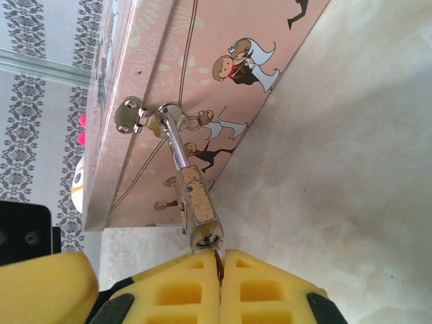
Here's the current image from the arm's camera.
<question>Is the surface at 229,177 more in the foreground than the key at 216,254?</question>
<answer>No.</answer>
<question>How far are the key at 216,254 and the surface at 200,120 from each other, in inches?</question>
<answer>3.5 inches.</answer>
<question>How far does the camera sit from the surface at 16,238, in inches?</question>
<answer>5.9 inches.</answer>
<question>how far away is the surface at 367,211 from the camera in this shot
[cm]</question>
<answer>10.2 centimetres.</answer>
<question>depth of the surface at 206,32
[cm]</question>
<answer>11.7 centimetres.</answer>
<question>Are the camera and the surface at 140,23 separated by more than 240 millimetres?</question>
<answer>No.</answer>
